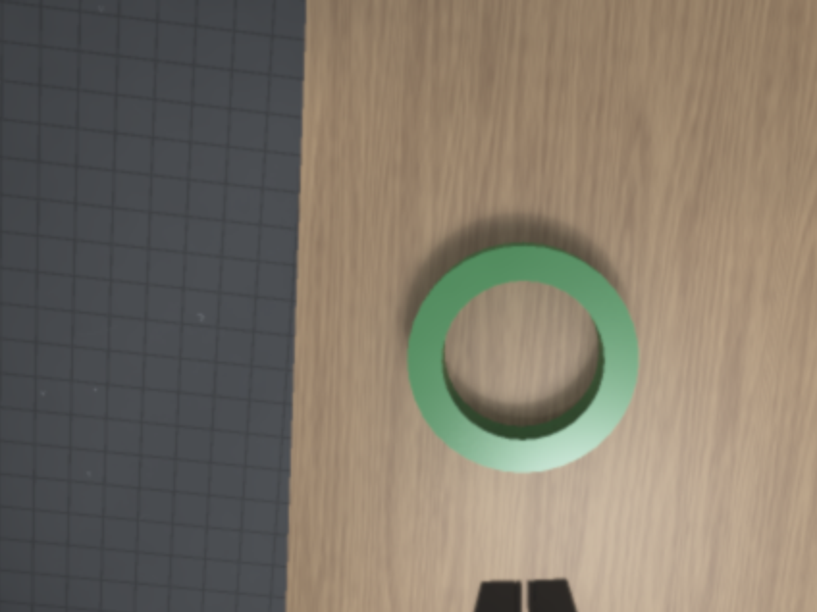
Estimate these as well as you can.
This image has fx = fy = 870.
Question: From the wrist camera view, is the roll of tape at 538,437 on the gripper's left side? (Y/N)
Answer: N

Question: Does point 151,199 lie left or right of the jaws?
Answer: left

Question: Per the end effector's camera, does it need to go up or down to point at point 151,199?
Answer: up

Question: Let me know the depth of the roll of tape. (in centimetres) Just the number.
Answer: 41.2

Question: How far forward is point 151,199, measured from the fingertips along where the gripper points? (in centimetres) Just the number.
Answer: 25.8

